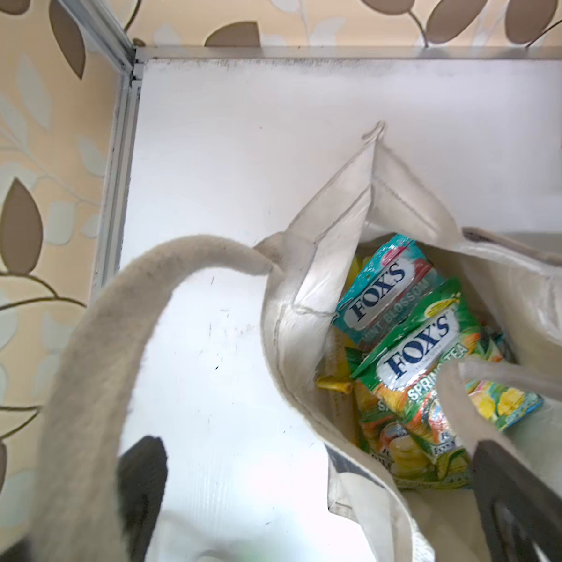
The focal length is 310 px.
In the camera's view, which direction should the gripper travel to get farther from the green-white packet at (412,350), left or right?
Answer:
left
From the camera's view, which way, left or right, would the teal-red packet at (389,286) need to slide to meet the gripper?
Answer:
left
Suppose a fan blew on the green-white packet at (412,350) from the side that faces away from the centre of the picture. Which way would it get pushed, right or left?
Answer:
left
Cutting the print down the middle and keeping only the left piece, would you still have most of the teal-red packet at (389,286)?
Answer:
no
